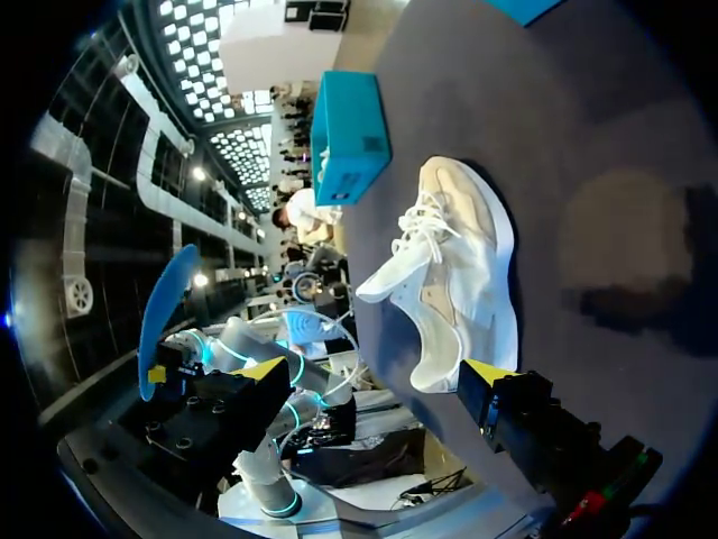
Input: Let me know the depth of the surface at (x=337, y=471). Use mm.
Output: 2083 mm from the camera.
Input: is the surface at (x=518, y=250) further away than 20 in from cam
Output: no
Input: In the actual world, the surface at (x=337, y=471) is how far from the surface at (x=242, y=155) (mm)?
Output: approx 8640 mm
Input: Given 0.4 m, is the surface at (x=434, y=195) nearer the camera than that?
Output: yes
